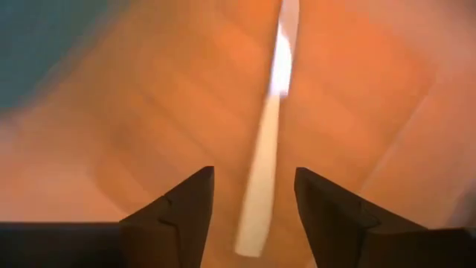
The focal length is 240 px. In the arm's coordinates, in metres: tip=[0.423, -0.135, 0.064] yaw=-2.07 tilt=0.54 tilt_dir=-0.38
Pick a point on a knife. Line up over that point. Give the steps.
Knife: pixel (265, 161)
Spot straight below the gripper: (256, 177)
Offset right in the image: about 0.006 m
Offset up in the image: about 0.011 m
Image right, in the arm's axes = (cos(yaw), sin(yaw)) = (cos(-2.07), sin(-2.07)) = (-0.479, -0.878)
Image up, in the arm's axes = (-sin(yaw), cos(yaw)) = (0.878, -0.479)
Move = offset right * image right + offset up * image up = 0.006 * (-0.479, -0.878) + 0.011 * (0.878, -0.479) = (0.007, -0.011) m
Goal = tip + move = (0.423, -0.135) + (0.007, -0.011) = (0.430, -0.146) m
Length of the move = sqrt(0.007^2 + (-0.011)^2) = 0.013 m
Already lined up (within 0.02 m)? 0.013 < 0.02, so yes
